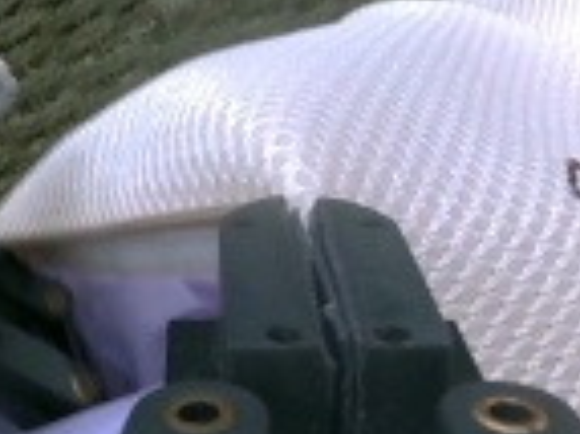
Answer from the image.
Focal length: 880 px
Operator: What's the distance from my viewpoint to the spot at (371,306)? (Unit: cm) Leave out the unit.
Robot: 8.5
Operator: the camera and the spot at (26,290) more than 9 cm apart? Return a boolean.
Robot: True
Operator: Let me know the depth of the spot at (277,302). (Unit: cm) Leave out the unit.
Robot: 8.6
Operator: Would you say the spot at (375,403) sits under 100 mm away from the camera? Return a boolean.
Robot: True
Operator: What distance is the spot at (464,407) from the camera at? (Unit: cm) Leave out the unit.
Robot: 7.2
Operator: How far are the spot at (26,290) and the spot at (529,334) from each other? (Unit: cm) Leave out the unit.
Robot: 10.4
